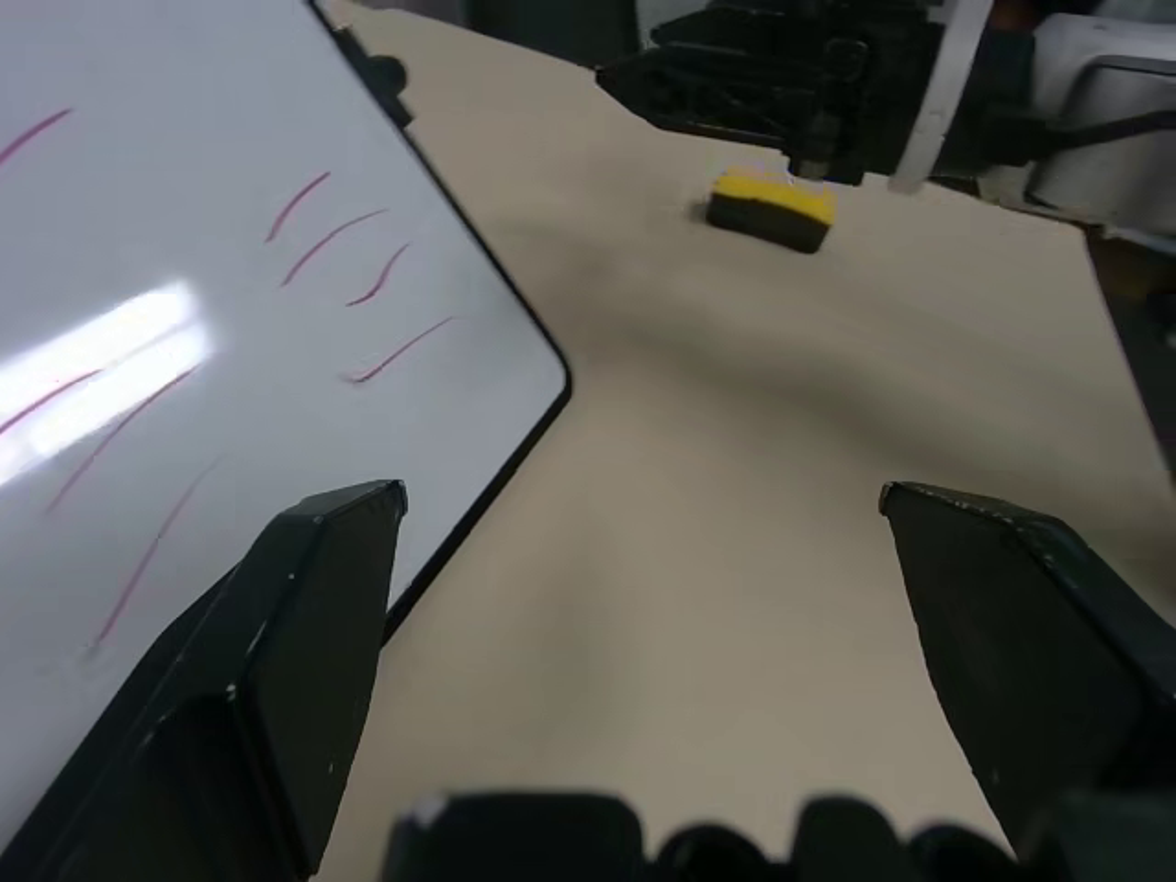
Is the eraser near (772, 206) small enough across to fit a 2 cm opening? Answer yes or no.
no

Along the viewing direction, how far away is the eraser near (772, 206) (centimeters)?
42.7 cm

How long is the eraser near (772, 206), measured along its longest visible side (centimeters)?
7.3 cm

